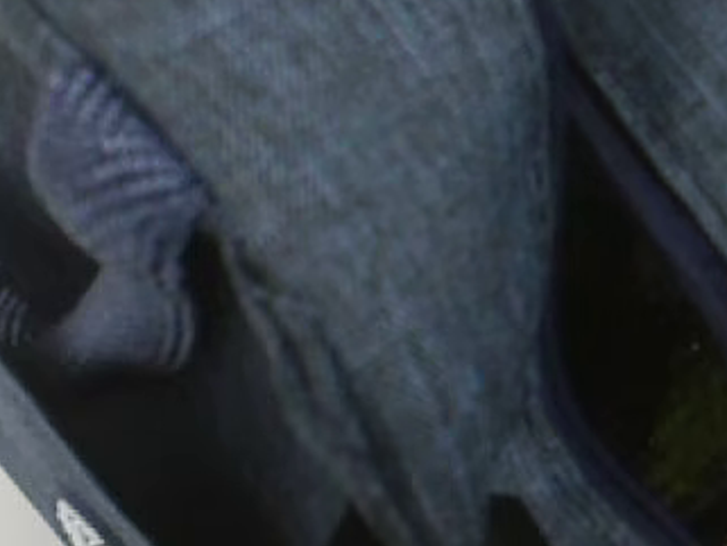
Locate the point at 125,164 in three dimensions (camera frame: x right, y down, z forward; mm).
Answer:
(-20, -9, 93)

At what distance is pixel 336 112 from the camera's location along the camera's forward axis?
93mm

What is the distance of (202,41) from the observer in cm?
9.2

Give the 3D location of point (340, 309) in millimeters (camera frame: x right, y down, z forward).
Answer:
(-2, 3, 92)

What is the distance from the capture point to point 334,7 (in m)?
0.094

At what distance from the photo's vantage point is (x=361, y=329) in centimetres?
9.2

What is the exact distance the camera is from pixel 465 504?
0.096 m

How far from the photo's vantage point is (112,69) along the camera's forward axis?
9.2cm

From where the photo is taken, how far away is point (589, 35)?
0.382ft

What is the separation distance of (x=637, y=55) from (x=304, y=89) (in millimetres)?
43

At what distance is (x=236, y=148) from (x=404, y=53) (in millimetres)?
17

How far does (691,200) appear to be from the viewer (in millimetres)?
118

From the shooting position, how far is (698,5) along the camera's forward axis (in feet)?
0.386

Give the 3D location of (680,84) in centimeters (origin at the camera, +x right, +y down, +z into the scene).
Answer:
(3.4, -2.0, 11.8)
